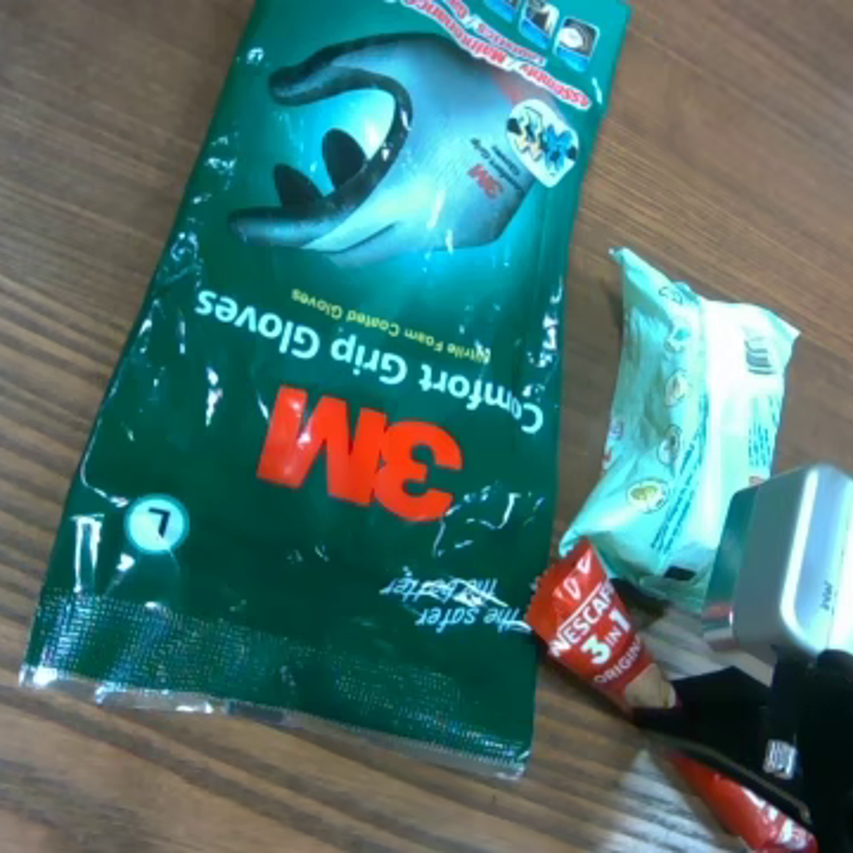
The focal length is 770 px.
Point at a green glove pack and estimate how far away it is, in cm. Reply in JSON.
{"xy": [299, 555], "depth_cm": 21.2}
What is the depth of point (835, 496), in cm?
15.1
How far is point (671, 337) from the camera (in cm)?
25.8
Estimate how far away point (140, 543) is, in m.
0.200
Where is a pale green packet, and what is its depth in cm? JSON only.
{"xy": [695, 418], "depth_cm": 24.7}
